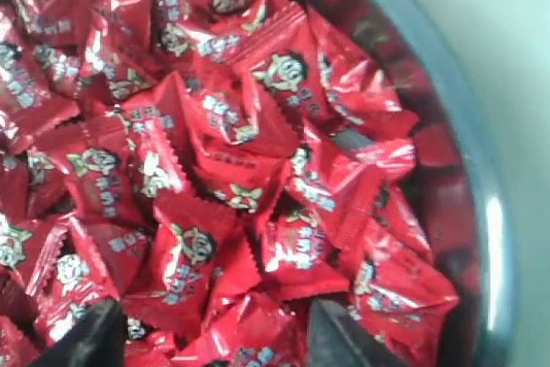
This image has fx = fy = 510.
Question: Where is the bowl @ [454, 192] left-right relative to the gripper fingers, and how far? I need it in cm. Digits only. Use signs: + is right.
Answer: 6.4

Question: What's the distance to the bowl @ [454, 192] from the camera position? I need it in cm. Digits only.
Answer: 13.7

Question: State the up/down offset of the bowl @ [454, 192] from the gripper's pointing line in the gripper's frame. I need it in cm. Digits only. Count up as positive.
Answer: 2.7

